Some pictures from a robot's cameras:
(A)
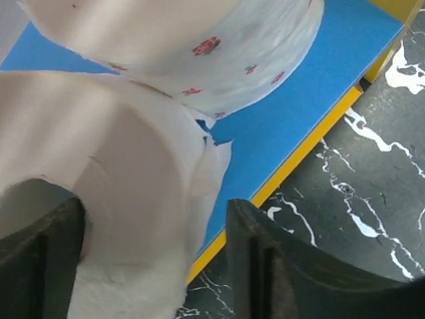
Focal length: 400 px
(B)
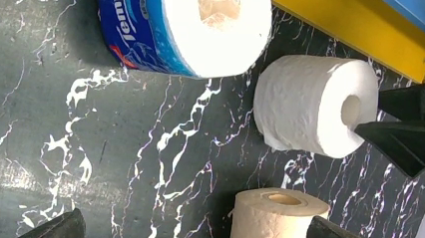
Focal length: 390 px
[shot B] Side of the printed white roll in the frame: right.
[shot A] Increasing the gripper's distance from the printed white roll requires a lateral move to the right.
